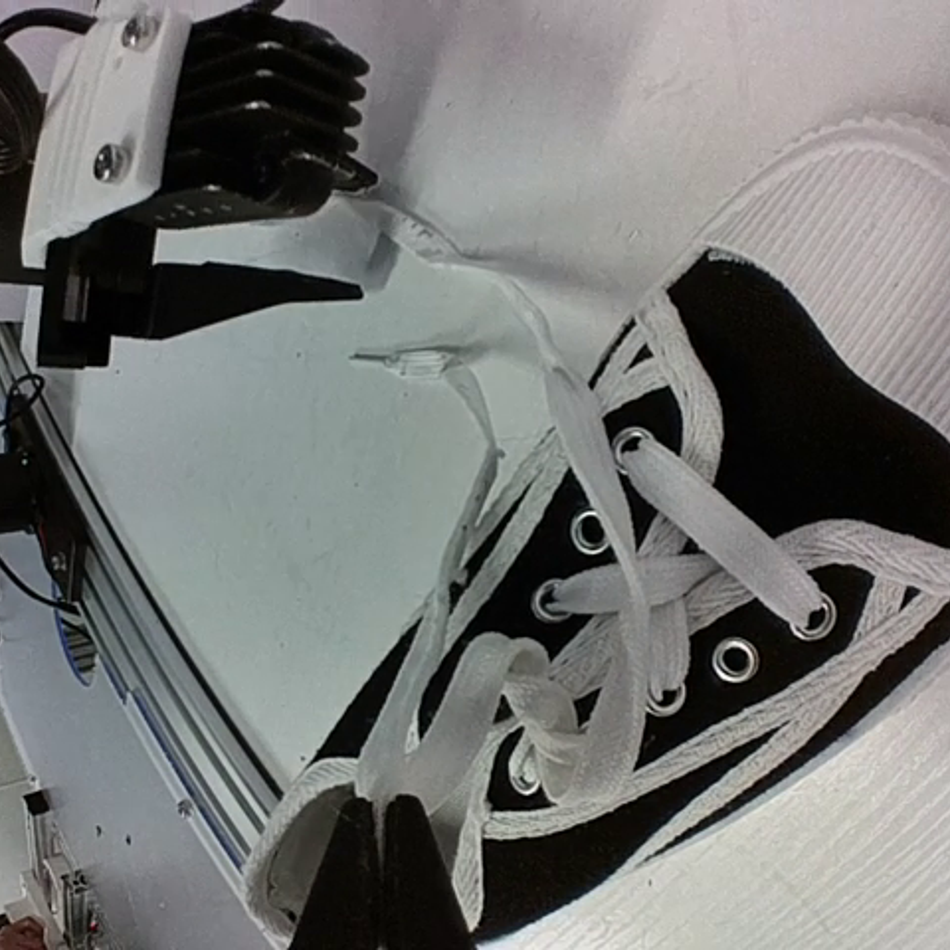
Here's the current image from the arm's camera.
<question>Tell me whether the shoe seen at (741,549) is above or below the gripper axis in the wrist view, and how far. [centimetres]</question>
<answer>I'd say 3.3cm up.</answer>
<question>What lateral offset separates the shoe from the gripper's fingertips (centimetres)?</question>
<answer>Roughly 5.5cm right.</answer>
